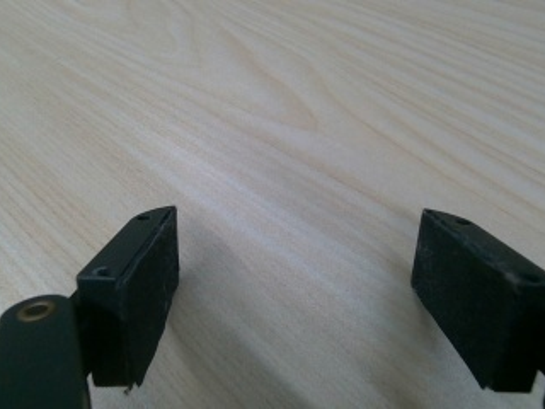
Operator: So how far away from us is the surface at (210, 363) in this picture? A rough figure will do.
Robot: 10 cm
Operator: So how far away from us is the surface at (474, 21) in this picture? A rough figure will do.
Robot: 17 cm
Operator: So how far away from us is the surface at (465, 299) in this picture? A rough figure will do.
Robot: 7 cm
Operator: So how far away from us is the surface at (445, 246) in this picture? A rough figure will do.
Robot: 8 cm
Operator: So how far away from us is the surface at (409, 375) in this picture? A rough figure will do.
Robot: 10 cm
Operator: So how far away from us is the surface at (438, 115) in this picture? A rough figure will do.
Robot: 14 cm
